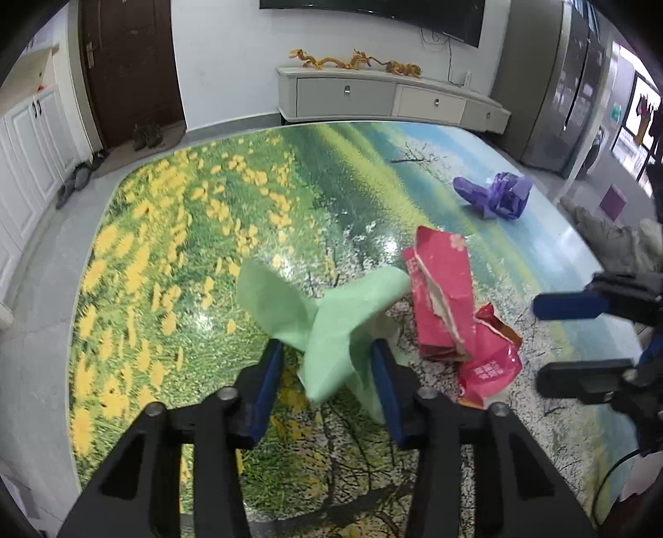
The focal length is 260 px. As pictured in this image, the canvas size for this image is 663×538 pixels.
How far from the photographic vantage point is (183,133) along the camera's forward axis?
1.41 metres

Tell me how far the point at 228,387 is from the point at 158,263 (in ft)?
0.45

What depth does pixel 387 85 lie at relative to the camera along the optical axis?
1.12m

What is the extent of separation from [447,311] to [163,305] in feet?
0.55

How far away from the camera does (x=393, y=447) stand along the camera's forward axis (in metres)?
0.10

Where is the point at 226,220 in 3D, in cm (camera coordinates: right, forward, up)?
(-8.1, 19.0, 4.7)

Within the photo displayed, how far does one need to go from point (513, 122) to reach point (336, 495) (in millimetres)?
2521

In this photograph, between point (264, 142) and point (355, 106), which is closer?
point (264, 142)

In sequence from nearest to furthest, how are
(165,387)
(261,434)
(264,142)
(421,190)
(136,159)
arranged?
(261,434)
(165,387)
(421,190)
(264,142)
(136,159)

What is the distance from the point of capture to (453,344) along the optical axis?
0.339 feet

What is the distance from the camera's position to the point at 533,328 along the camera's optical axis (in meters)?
0.14

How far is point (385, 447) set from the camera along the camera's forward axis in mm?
104

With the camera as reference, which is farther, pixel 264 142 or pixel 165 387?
pixel 264 142

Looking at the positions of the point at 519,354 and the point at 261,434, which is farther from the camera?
the point at 519,354

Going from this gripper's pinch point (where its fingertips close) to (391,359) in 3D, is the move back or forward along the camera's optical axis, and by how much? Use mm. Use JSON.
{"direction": "back", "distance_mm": 36}

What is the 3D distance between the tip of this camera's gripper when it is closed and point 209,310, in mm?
76

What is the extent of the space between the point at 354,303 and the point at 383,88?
1.54m

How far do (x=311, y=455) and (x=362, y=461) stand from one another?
0.03m

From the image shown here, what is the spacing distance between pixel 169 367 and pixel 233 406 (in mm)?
81

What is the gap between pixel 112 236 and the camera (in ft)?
0.58

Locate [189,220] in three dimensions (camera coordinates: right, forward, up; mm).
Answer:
(-117, 190, 50)

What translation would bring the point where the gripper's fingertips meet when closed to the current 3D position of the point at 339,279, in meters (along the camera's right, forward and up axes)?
(0.007, 0.031, 0.034)

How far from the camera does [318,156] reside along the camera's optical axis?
253 millimetres

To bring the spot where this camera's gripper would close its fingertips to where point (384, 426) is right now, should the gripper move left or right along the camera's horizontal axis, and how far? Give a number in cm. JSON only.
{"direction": "right", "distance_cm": 2.9}

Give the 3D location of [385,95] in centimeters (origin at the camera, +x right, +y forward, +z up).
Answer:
(34.1, 118.2, 107.5)

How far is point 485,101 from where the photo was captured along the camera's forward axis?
4.261ft

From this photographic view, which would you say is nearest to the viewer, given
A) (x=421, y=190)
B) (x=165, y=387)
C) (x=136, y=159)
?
(x=165, y=387)
